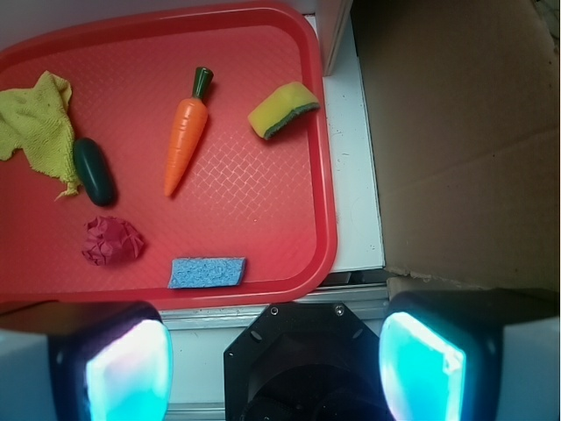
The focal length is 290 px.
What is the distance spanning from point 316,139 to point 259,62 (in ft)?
0.335

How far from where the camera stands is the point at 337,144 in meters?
0.293

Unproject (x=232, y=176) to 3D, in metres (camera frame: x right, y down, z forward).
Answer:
(-0.033, -0.037, 0.287)

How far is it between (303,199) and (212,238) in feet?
0.317

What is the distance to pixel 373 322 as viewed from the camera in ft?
0.903

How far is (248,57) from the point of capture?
0.972 ft

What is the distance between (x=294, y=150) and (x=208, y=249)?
0.426 feet

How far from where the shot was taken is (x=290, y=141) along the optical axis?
28.8cm

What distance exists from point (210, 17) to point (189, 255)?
9.75 inches

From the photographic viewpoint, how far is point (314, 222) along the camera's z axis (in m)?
0.282

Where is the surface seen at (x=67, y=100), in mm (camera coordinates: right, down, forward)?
(-214, -123, 295)

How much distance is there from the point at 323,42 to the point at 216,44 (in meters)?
0.112

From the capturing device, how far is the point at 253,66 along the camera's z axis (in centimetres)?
29.6

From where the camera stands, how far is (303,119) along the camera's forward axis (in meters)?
0.289

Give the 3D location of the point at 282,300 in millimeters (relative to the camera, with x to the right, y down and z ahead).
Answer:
(15, 79, 266)

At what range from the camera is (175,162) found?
275mm

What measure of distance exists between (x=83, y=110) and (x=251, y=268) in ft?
0.803

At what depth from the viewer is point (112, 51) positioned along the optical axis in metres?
0.301
